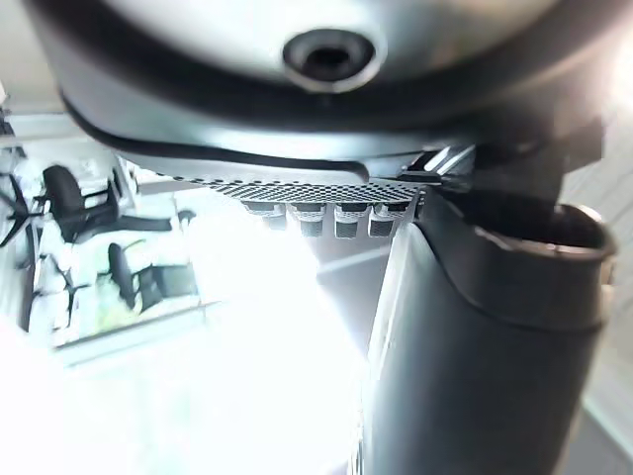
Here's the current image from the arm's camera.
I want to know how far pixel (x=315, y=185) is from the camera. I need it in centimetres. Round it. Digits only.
7
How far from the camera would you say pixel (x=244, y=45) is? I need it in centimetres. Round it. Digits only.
4
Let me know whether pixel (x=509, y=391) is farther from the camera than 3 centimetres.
yes
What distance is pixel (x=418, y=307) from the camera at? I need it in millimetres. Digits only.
61
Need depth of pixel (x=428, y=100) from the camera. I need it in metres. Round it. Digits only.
0.04
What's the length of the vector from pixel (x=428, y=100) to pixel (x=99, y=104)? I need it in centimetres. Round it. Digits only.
5
